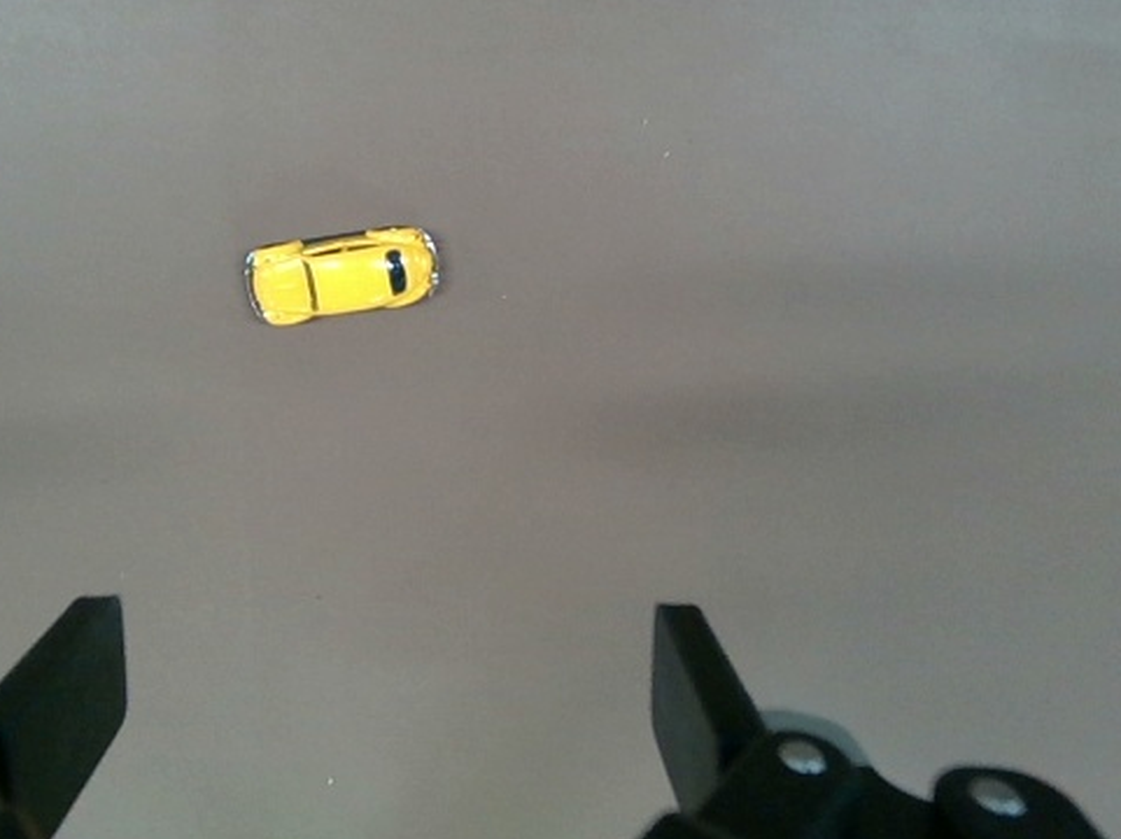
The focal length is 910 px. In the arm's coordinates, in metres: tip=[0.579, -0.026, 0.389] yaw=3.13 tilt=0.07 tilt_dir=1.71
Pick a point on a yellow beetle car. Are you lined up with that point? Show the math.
Yellow beetle car: at (369, 269)
Where the gripper would land: (423, 280)
Error right in the picture ≈ -0.030 m
Error up in the picture ≈ 0.010 m
Picture right, in the arm's axes = (cos(yaw), sin(yaw)) = (cos(3.13), sin(3.13)) = (-1.000, 0.012)
Picture up, in the arm's axes = (-sin(yaw), cos(yaw)) = (-0.012, -1.000)
Move = error right * picture right + error up * picture up = -0.030 * (-1.000, 0.012) + 0.010 * (-0.012, -1.000) = (0.030, -0.010) m
New position = tip + move = (0.579, -0.026) + (0.030, -0.010) = (0.609, -0.036) m
Length of the move = sqrt(0.030^2 + (-0.010)^2) = 0.032 m
Lined up (within 0.02 m)? 0.032 >= 0.02, so no
